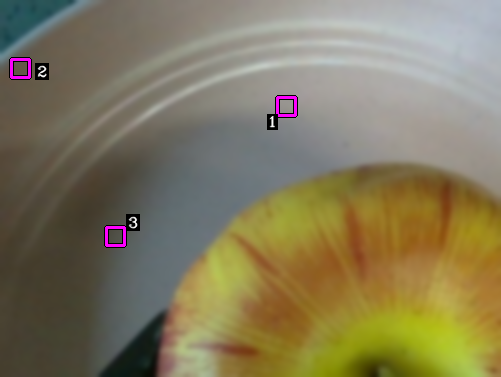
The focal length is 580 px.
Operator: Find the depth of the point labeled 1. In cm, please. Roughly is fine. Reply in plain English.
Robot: The point labeled 1 is at a depth of 15 centimetres.
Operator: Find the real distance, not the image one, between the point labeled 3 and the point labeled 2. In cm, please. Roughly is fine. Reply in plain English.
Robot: A straight line from the point labeled 3 to the point labeled 2 would be 4 centimetres long.
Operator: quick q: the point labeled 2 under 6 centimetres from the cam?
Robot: No.
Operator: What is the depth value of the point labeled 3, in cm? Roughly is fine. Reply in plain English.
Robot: The camera's distance to the point labeled 3 comes out to 14 centimetres.
